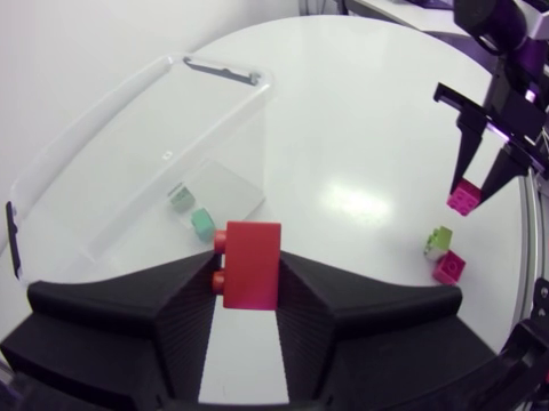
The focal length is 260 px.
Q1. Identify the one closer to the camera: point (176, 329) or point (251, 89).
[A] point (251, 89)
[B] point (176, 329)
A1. [B] point (176, 329)

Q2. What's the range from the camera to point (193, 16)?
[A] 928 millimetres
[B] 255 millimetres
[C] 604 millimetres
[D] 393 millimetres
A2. [C] 604 millimetres

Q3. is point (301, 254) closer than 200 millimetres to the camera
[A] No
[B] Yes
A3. [A] No

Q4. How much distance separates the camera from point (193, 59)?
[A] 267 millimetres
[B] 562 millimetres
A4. [A] 267 millimetres

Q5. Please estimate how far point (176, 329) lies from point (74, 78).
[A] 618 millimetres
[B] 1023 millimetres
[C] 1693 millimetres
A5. [A] 618 millimetres

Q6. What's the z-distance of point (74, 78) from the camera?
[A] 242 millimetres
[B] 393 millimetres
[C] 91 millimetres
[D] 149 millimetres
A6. [B] 393 millimetres

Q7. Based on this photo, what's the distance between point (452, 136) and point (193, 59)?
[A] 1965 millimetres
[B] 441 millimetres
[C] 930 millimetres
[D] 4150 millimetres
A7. [B] 441 millimetres

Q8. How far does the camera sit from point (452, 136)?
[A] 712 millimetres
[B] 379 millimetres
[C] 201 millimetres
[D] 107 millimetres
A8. [B] 379 millimetres

